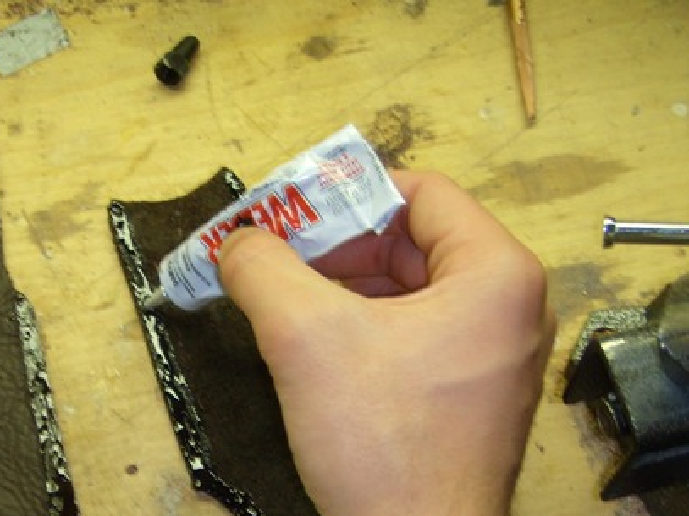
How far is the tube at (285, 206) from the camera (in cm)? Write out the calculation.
Opposite edges: (145, 309), (383, 163)
Physical size: about 10.8 cm
Apparent size = sqrt((383 - 145)^2 + (309 - 163)^2) = 279 px
Focal length: about 1310 px
Distance from the camera = focal length * physical size / apparent size = 1310 * 10.8 / 279 = 50.7 cm
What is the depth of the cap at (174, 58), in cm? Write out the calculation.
Opposite edges: (194, 35), (162, 84)
Physical size: about 2.5 cm
Apparent size = sqrt((194 - 162)^2 + (84 - 35)^2) = 59 px
Distance from the camera = focal length * physical size / apparent size = 1310 * 2.5 / 59 = 55.5 cm
